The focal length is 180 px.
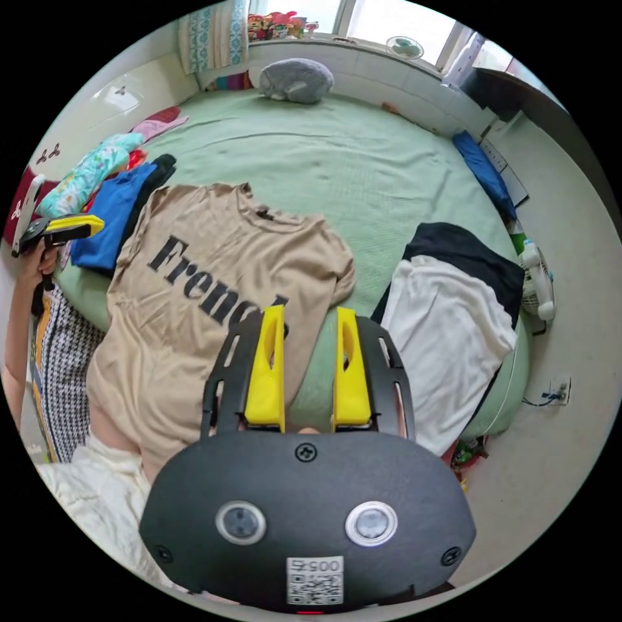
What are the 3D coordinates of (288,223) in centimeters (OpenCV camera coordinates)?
(-4.3, -17.0, 31.5)

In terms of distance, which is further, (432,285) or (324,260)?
(324,260)

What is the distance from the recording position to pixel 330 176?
0.356 m

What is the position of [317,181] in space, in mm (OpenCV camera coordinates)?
(15, -302, 349)

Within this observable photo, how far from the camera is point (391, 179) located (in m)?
0.376

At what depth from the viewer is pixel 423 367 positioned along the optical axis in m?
0.218

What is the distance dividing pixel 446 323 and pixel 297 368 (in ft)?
0.754

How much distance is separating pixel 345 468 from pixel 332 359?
0.229 m

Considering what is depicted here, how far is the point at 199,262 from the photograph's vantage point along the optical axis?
29.3 centimetres

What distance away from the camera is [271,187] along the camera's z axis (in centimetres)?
33.7

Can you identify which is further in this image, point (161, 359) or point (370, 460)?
point (161, 359)

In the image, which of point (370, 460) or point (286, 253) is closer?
point (370, 460)

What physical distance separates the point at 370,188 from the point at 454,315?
0.335 meters

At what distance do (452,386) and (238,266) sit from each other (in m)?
0.399

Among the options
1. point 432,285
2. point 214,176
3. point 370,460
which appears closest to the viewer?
point 370,460

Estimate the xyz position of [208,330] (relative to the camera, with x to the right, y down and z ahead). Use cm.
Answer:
(-16.9, 2.7, 26.7)

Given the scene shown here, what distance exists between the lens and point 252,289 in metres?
0.284

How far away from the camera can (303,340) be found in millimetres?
271

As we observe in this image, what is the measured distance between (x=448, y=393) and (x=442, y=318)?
4.54 inches

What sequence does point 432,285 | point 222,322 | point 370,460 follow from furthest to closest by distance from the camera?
1. point 222,322
2. point 432,285
3. point 370,460

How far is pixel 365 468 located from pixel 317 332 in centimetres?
23.8

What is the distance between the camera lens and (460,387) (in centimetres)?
20.8

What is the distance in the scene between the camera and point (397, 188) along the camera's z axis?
36.8cm
